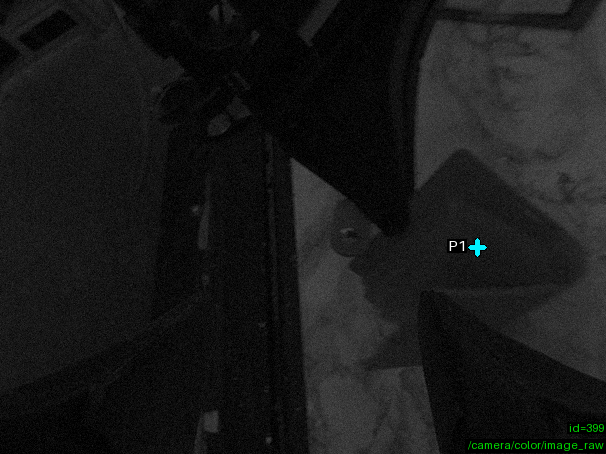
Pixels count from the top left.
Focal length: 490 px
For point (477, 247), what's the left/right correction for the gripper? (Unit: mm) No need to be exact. 65 mm right
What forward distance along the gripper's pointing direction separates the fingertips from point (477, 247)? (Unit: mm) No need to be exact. 49 mm
